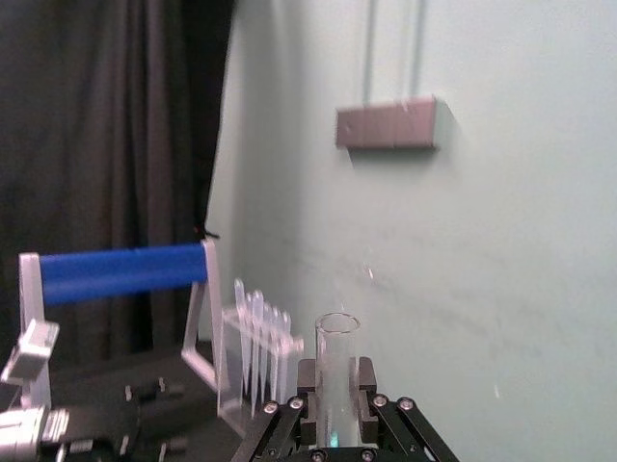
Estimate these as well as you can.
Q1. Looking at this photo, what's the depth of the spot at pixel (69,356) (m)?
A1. 1.158

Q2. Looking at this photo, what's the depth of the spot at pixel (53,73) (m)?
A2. 1.020

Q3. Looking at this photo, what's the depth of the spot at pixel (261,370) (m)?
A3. 0.619

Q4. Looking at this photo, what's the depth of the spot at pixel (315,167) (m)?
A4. 1.059

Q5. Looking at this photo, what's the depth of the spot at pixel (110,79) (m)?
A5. 1.051

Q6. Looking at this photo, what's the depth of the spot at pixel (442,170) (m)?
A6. 0.743

